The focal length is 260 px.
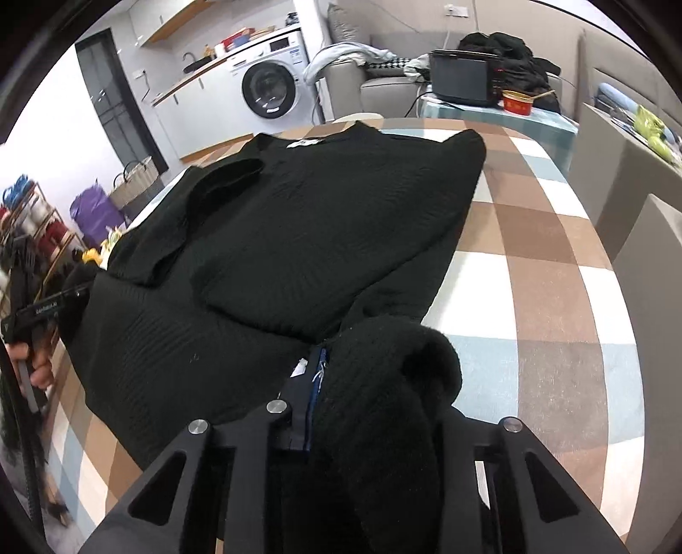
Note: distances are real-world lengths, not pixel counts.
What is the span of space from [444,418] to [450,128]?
42.1cm

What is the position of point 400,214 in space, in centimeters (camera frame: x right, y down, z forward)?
(3.4, -5.9, 17.9)

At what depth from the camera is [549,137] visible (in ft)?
2.049

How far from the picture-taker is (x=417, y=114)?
1.197 m

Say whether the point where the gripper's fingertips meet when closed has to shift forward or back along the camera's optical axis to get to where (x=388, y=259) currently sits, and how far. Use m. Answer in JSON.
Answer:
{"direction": "forward", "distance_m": 0.029}

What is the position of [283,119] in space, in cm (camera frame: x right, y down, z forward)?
(-55.1, -140.0, 166.2)

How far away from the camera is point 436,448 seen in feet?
0.207

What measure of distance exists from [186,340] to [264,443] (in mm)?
116

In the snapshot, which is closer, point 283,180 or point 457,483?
point 457,483

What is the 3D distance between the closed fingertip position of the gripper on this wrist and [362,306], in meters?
0.032

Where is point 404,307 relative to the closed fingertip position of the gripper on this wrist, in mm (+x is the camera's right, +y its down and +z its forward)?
(27, -30, 10)

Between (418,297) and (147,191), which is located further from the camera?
(147,191)

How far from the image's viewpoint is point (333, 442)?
0.070 meters

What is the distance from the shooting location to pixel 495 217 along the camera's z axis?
0.591 feet

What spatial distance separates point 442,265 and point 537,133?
0.982 metres

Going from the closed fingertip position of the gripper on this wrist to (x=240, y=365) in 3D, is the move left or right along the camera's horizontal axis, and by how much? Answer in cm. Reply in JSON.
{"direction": "left", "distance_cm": 6.4}

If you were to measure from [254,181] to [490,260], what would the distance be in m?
0.271

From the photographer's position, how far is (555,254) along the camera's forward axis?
5.78 inches

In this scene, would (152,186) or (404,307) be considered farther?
(152,186)

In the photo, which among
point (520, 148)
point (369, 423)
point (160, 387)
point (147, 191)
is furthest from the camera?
point (147, 191)

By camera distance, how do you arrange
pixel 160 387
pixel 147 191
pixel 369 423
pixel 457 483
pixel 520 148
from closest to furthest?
pixel 457 483, pixel 369 423, pixel 160 387, pixel 520 148, pixel 147 191

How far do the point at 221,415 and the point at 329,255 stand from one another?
119mm

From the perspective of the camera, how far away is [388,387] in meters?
0.078

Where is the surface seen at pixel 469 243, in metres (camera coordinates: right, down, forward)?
(0.083, -0.037, 0.169)

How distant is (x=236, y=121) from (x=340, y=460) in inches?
100.48

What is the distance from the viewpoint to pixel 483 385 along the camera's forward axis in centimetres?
11.2

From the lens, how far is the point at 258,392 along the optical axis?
0.408ft
